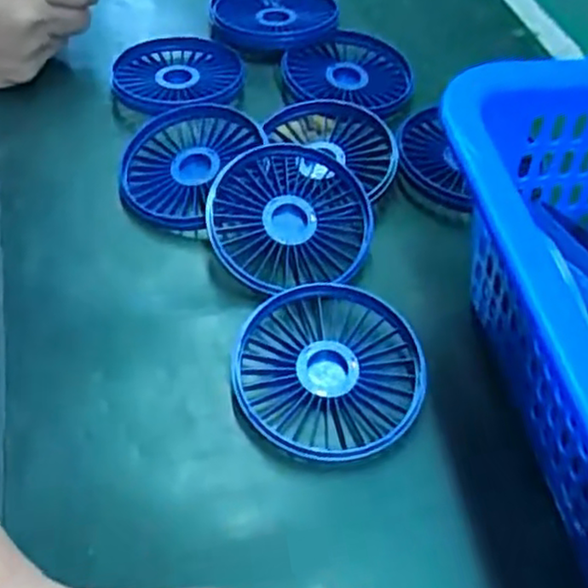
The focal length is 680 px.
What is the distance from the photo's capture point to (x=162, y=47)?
18.77 inches

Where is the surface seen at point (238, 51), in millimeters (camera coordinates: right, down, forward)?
(-39, -171, 478)

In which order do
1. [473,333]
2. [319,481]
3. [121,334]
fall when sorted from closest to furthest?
1. [319,481]
2. [121,334]
3. [473,333]

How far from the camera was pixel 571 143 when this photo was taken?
33.3cm

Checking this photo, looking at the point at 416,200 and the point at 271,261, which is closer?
the point at 271,261

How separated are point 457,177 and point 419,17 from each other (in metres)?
0.26

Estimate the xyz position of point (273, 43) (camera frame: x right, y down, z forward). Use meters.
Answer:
(-0.014, -0.176, 0.476)

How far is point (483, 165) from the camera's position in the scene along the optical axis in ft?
0.90

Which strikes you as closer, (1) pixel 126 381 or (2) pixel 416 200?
(1) pixel 126 381

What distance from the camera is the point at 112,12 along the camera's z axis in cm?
53.0

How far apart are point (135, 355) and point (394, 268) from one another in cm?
16.2

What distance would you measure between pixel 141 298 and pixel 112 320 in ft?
0.06

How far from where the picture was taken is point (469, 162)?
0.897 ft

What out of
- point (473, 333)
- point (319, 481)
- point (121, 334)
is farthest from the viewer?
point (473, 333)

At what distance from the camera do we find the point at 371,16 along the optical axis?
26.01 inches

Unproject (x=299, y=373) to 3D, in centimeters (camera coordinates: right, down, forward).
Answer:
(0.2, 3.8, 32.9)

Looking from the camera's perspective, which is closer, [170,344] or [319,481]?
[319,481]

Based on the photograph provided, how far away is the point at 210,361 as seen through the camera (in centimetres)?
33.7

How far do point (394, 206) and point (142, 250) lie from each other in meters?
0.15

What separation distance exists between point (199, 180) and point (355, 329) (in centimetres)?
13.5

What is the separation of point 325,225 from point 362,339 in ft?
0.25

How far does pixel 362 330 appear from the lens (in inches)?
13.42

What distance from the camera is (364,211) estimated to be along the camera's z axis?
378 mm
